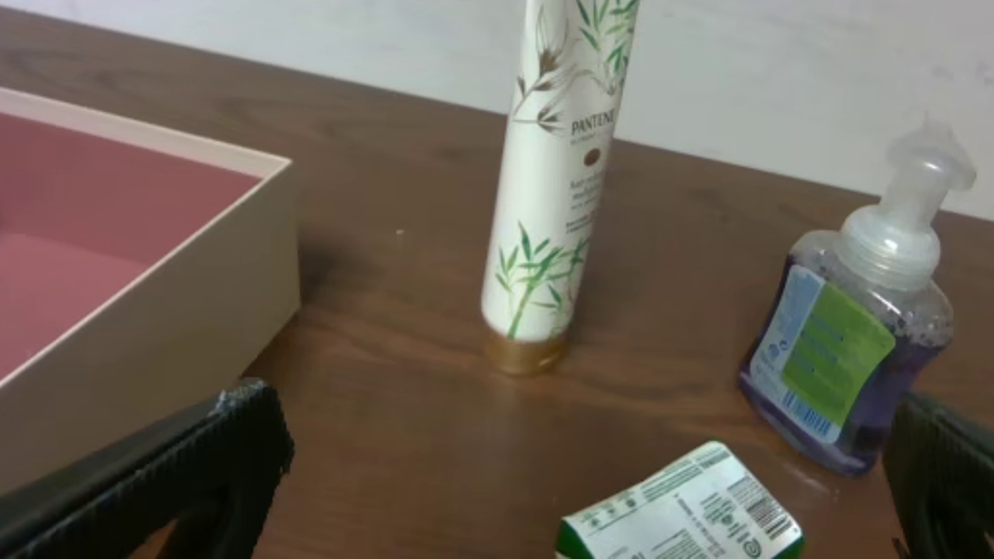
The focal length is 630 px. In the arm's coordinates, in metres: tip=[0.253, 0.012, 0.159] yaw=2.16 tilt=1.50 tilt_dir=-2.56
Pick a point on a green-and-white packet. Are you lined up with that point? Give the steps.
Green-and-white packet: pixel (701, 513)
Where the gripper would land if lowered straight down: below the image
Error right in the image: about 0.069 m
Error up in the image: about 0.096 m
Image right, in the arm's axes = (cos(yaw), sin(yaw)) = (cos(2.16), sin(2.16)) = (-0.556, 0.831)
Image up, in the arm's axes = (-sin(yaw), cos(yaw)) = (-0.831, -0.556)
Move = error right * image right + error up * image up = 0.069 * (-0.556, 0.831) + 0.096 * (-0.831, -0.556) = (-0.118, 0.004) m
New position = tip + move = (0.253, 0.012) + (-0.118, 0.004) = (0.135, 0.016) m
Length of the move = sqrt((-0.118)^2 + 0.004^2) = 0.118 m
Lined up (within 0.02 m)? 0.118 >= 0.02, so no
